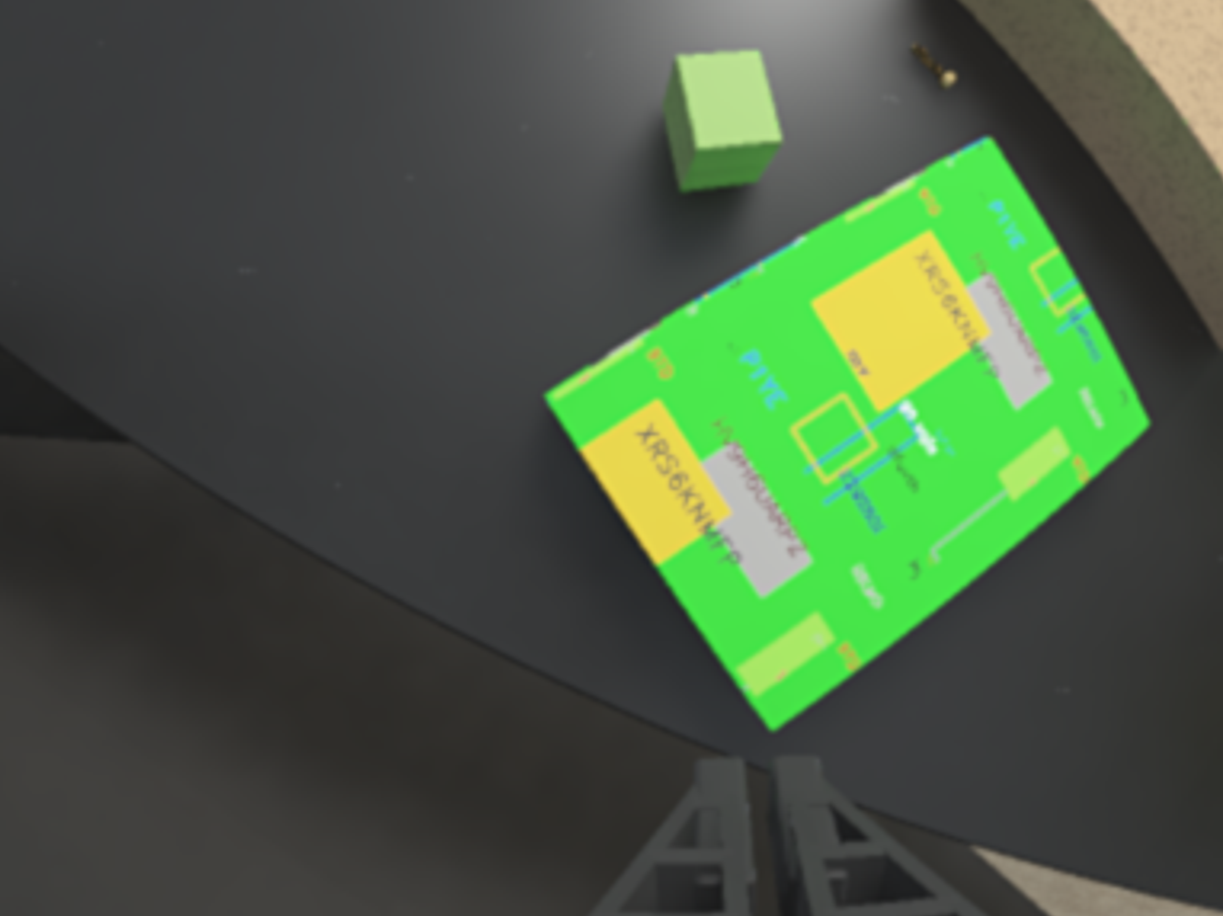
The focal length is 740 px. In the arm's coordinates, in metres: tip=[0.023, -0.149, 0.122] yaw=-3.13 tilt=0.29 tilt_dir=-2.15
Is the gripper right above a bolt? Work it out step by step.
Bolt: at (930, 62)
Where the gripper would land: (671, 647)
Gap right in the picture ≈ 0.102 m
Gap up in the picture ≈ 0.219 m
Picture right, in the arm's axes = (cos(yaw), sin(yaw)) = (cos(-3.13), sin(-3.13)) = (-1.000, -0.012)
Picture up, in the arm's axes = (-sin(yaw), cos(yaw)) = (0.012, -1.000)
Move = gap right · picture right + gap up · picture up = 0.102 · (-1.000, -0.012) + 0.219 · (0.012, -1.000) = (-0.099, -0.220) m
Target = tip + move = (0.023, -0.149) + (-0.099, -0.220) = (-0.076, -0.369) m
Distance to move = √((-0.099)² + (-0.220)²) = 0.241 m
Lined up (within 0.02 m)? 0.241 ≥ 0.02, so no
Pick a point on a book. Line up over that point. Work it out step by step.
Book: at (856, 424)
Where the gripper would land: (671, 647)
Gap right in the picture ≈ 0.056 m
Gap up in the picture ≈ 0.072 m
Picture right, in the arm's axes = (cos(yaw), sin(yaw)) = (cos(-3.13), sin(-3.13)) = (-1.000, -0.012)
Picture up, in the arm's axes = (-sin(yaw), cos(yaw)) = (0.012, -1.000)
Move = gap right · picture right + gap up · picture up = 0.056 · (-1.000, -0.012) + 0.072 · (0.012, -1.000) = (-0.055, -0.073) m
Target = tip + move = (0.023, -0.149) + (-0.055, -0.073) = (-0.032, -0.222) m
Distance to move = √((-0.055)² + (-0.073)²) = 0.091 m
Lined up already (within 0.02 m)? 0.091 ≥ 0.02, so no
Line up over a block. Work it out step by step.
Block: at (718, 120)
Where the gripper would land: (671, 647)
Gap right in the picture ≈ 0.011 m
Gap up in the picture ≈ 0.165 m
Picture right, in the arm's axes = (cos(yaw), sin(yaw)) = (cos(-3.13), sin(-3.13)) = (-1.000, -0.012)
Picture up, in the arm's axes = (-sin(yaw), cos(yaw)) = (0.012, -1.000)
Move = gap right · picture right + gap up · picture up = 0.011 · (-1.000, -0.012) + 0.165 · (0.012, -1.000) = (-0.009, -0.165) m
Target = tip + move = (0.023, -0.149) + (-0.009, -0.165) = (0.014, -0.314) m
Distance to move = √((-0.009)² + (-0.165)²) = 0.165 m
Lined up already (within 0.02 m)? 0.165 ≥ 0.02, so no
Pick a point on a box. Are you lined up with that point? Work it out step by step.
Box: at (1173, 78)
Where the gripper would land: (671, 647)
Gap right in the picture ≈ 0.184 m
Gap up in the picture ≈ 0.208 m
Picture right, in the arm's axes = (cos(yaw), sin(yaw)) = (cos(-3.13), sin(-3.13)) = (-1.000, -0.012)
Picture up, in the arm's axes = (-sin(yaw), cos(yaw)) = (0.012, -1.000)
Move = gap right · picture right + gap up · picture up = 0.184 · (-1.000, -0.012) + 0.208 · (0.012, -1.000) = (-0.182, -0.210) m
Target = tip + move = (0.023, -0.149) + (-0.182, -0.210) = (-0.159, -0.359) m
Distance to move = √((-0.182)² + (-0.210)²) = 0.278 m
Lined up (within 0.02 m)? 0.278 ≥ 0.02, so no
